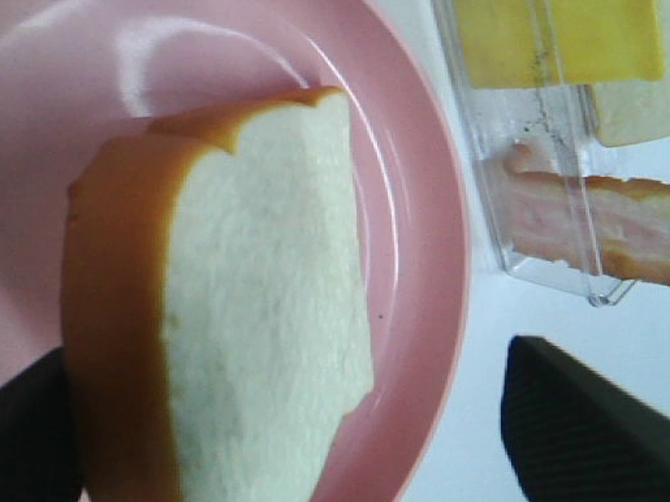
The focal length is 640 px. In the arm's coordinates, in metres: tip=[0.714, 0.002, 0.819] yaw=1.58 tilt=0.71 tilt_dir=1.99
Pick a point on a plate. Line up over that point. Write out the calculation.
Plate: at (29, 50)
Going straight down, the gripper lands at: (109, 300)
Offset right in the picture ≈ -0.020 m
Offset up in the picture ≈ 0.068 m
Picture right, in the arm's axes = (cos(yaw), sin(yaw)) = (cos(1.58), sin(1.58)) = (-0.009, 1.000)
Picture up, in the arm's axes = (-sin(yaw), cos(yaw)) = (-1.000, -0.009)
Move = offset right × picture right + offset up × picture up = -0.020 × (-0.009, 1.000) + 0.068 × (-1.000, -0.009) = (-0.068, -0.021) m
Goal = tip + move = (0.714, 0.002) + (-0.068, -0.021) = (0.646, -0.019) m
Length of the move = √((-0.068)² + (-0.021)²) = 0.071 m
Lined up already (within 0.02 m)? 0.071 ≥ 0.02, so no
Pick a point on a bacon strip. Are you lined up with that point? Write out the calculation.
Bacon strip: at (651, 226)
Going straight down, the gripper lands at: (109, 300)
Offset right in the picture ≈ 0.176 m
Offset up in the picture ≈ 0.019 m
Picture right, in the arm's axes = (cos(yaw), sin(yaw)) = (cos(1.58), sin(1.58)) = (-0.009, 1.000)
Picture up, in the arm's axes = (-sin(yaw), cos(yaw)) = (-1.000, -0.009)
Move = offset right × picture right + offset up × picture up = 0.176 × (-0.009, 1.000) + 0.019 × (-1.000, -0.009) = (-0.021, 0.176) m
Goal = tip + move = (0.714, 0.002) + (-0.021, 0.176) = (0.693, 0.178) m
Length of the move = √((-0.021)² + 0.176²) = 0.177 m
Lined up (within 0.02 m)? 0.177 ≥ 0.02, so no
